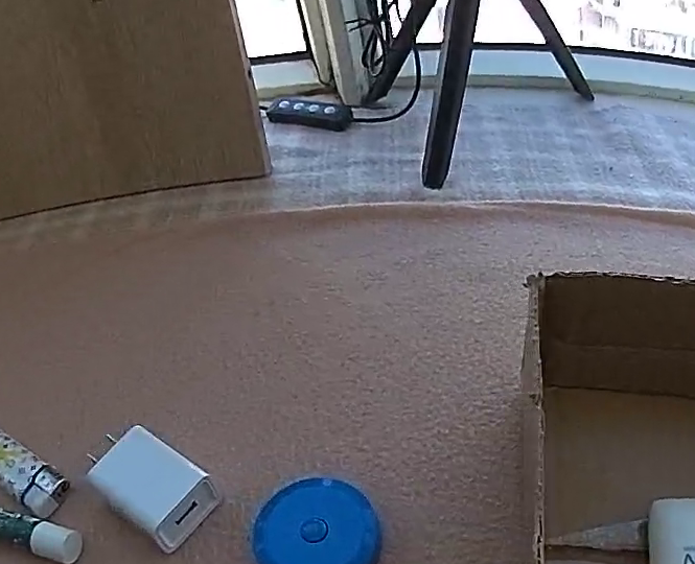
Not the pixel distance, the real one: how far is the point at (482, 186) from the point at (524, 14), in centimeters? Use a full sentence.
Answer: A straight line from the point at (482, 186) to the point at (524, 14) would be 21.0 cm long.
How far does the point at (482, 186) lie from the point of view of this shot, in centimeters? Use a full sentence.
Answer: The distance between the lens and the point at (482, 186) is 41.2 cm.
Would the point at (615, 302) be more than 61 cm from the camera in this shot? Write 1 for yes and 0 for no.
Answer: 0
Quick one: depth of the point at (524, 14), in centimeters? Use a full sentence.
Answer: The camera is separated from the point at (524, 14) by 51.0 cm.
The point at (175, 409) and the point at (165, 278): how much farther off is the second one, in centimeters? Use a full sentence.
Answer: The camera's distance to the point at (165, 278) is greater than its distance to the point at (175, 409) by 7.8 cm.
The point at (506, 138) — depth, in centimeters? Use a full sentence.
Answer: The estimated depth of the point at (506, 138) from the camera is 45.7 cm.
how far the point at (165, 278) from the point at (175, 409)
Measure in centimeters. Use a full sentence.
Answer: In the real scene, the point at (165, 278) and the point at (175, 409) are separated by 10.4 cm, point to point.
